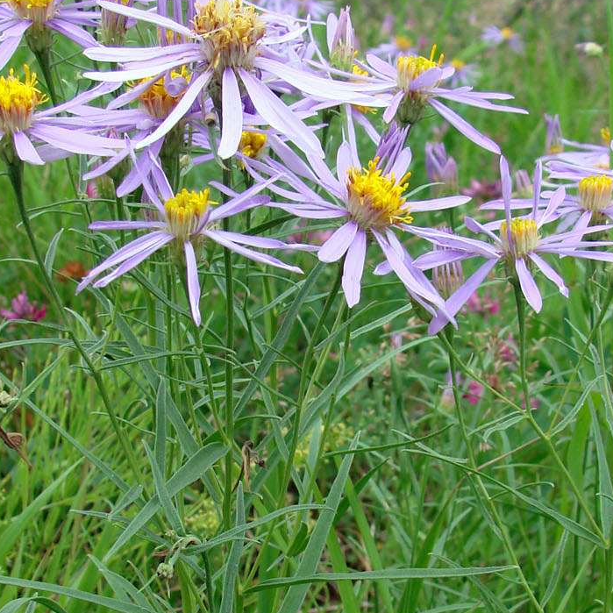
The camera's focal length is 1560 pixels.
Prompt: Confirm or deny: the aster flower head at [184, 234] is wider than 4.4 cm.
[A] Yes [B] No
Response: B

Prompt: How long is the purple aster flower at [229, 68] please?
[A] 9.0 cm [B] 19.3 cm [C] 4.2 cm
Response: C

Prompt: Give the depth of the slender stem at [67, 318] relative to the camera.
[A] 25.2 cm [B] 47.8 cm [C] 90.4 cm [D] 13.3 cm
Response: A

